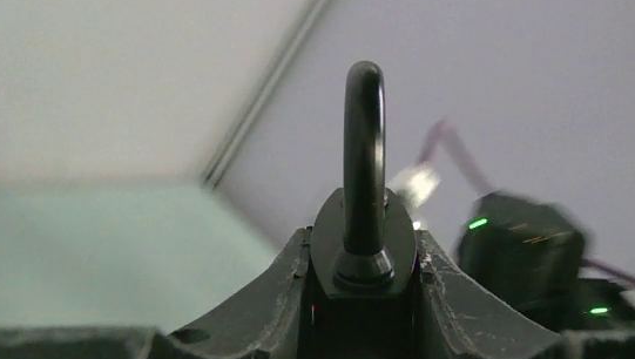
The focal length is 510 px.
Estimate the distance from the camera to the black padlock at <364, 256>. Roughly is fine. roughly 11 cm
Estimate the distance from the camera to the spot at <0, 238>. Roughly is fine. roughly 60 cm
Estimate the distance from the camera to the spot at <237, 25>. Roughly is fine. roughly 82 cm
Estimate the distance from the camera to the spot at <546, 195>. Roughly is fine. roughly 75 cm
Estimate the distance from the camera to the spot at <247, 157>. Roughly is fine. roughly 101 cm
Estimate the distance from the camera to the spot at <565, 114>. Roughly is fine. roughly 73 cm
